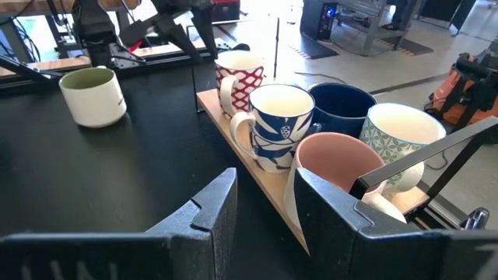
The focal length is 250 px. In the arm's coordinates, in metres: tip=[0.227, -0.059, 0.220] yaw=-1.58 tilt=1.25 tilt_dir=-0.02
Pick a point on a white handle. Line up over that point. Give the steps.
White handle: at (243, 116)
Going straight down, the gripper lands: below the image
Gap right in the image ≈ -0.013 m
Gap up in the image ≈ 0.182 m
Image right, in the arm's axes = (cos(yaw), sin(yaw)) = (cos(-1.58), sin(-1.58)) = (-0.009, -1.000)
Image up, in the arm's axes = (-sin(yaw), cos(yaw)) = (1.000, -0.009)
Move = gap right * image right + gap up * image up = -0.013 * (-0.009, -1.000) + 0.182 * (1.000, -0.009) = (0.182, 0.011) m
New position = tip + move = (0.227, -0.059) + (0.182, 0.011) = (0.409, -0.048) m
Length of the move = sqrt(0.182^2 + 0.011^2) = 0.182 m
Lined up already (within 0.02 m)? 0.182 >= 0.02, so no
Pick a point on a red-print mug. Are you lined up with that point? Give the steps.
Red-print mug: at (239, 64)
Going straight down, the gripper lands: below the image
Gap right in the image ≈ -0.020 m
Gap up in the image ≈ 0.315 m
Image right, in the arm's axes = (cos(yaw), sin(yaw)) = (cos(-1.58), sin(-1.58)) = (-0.009, -1.000)
Image up, in the arm's axes = (-sin(yaw), cos(yaw)) = (1.000, -0.009)
Move = gap right * image right + gap up * image up = -0.020 * (-0.009, -1.000) + 0.315 * (1.000, -0.009) = (0.315, 0.017) m
New position = tip + move = (0.227, -0.059) + (0.315, 0.017) = (0.542, -0.042) m
Length of the move = sqrt(0.315^2 + 0.017^2) = 0.315 m
Lined up (within 0.02 m)? 0.315 >= 0.02, so no
